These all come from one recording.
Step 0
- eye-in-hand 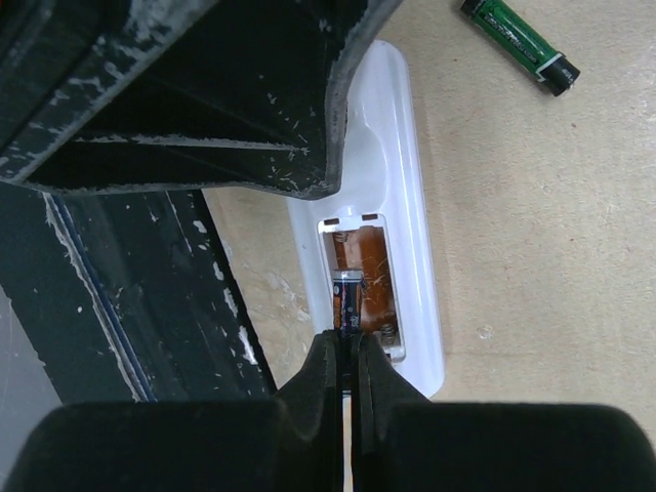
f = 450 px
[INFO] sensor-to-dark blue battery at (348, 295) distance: 0.144 meters.
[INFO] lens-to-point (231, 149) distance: 0.104 meters.
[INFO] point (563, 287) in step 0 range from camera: 0.161 meters.
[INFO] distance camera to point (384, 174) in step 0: 0.147 meters.
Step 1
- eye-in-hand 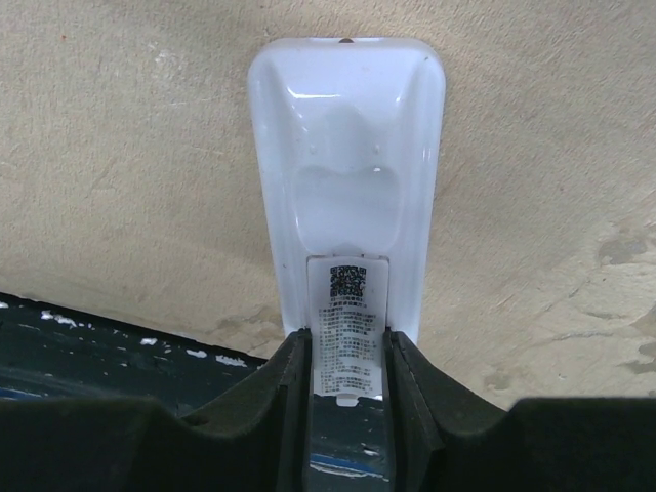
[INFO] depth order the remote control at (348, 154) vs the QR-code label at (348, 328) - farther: The QR-code label.
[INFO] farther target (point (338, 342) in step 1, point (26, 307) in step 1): Point (26, 307) in step 1.
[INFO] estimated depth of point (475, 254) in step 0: 0.166 meters.
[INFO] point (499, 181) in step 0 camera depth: 0.156 meters.
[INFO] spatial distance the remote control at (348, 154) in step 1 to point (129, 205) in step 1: 0.083 meters.
